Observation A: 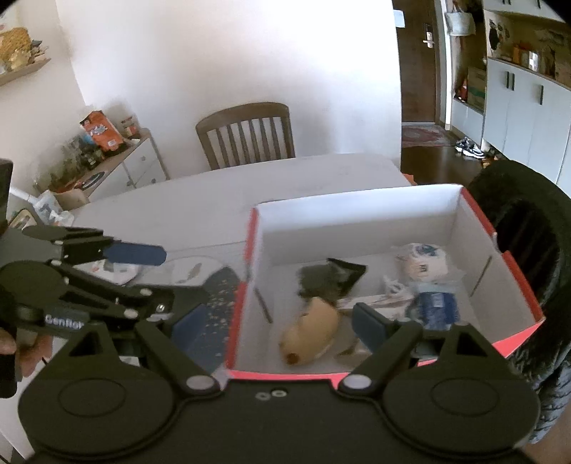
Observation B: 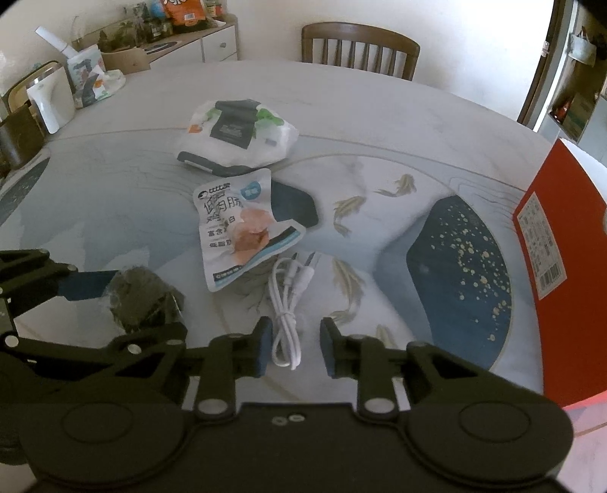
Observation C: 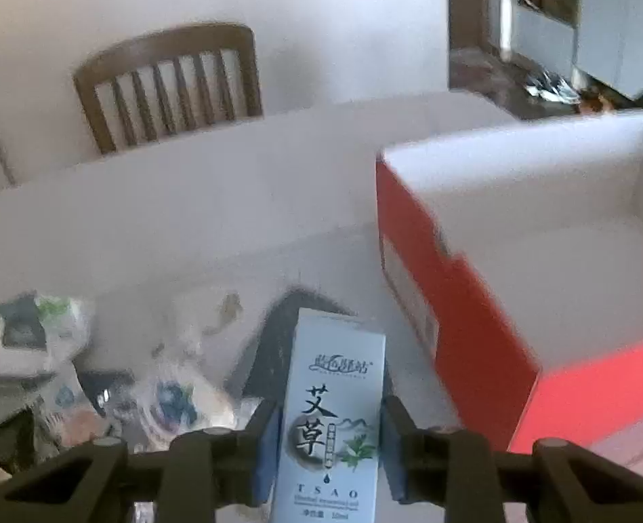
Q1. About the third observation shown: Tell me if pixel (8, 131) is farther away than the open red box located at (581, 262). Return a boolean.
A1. true

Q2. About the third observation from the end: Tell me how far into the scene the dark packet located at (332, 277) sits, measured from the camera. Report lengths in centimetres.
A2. 31.3

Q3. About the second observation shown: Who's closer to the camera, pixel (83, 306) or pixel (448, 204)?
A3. pixel (83, 306)

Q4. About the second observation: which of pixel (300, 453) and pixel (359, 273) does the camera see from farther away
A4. pixel (359, 273)

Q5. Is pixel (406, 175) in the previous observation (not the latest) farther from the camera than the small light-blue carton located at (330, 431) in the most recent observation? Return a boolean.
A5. true

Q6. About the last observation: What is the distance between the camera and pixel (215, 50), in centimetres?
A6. 112.9

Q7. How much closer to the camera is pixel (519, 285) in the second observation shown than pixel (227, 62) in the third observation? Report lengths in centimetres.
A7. 99.3

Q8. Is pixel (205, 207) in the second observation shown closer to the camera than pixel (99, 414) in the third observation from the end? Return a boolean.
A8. false

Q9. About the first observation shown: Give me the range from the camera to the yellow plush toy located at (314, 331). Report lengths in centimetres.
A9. 25.6

